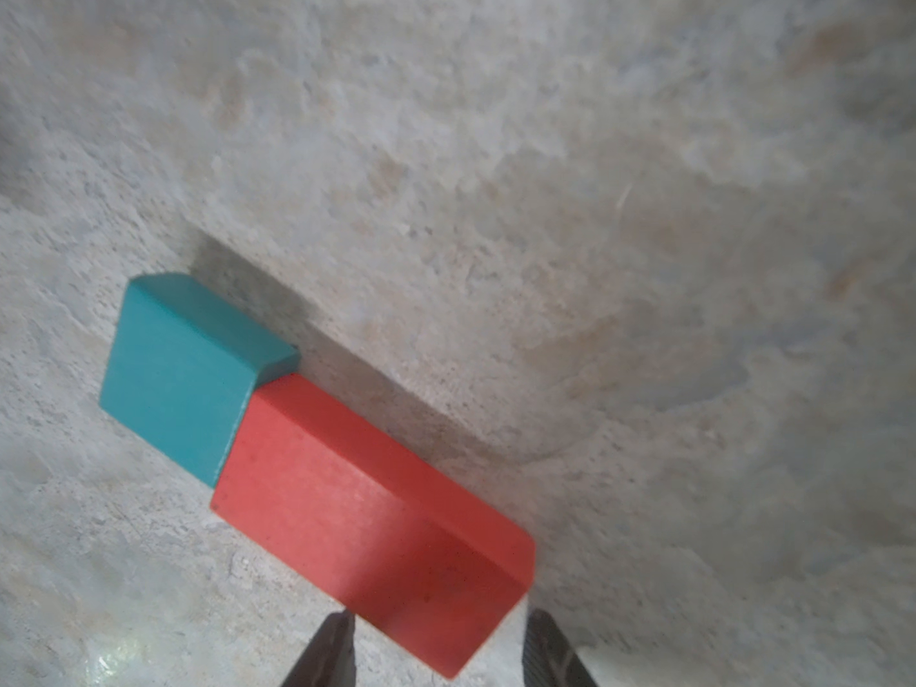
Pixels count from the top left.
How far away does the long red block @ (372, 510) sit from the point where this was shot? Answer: 8.1 centimeters
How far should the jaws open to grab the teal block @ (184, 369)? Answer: 3.0 centimeters
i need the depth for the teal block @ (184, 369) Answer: 8.3 centimeters
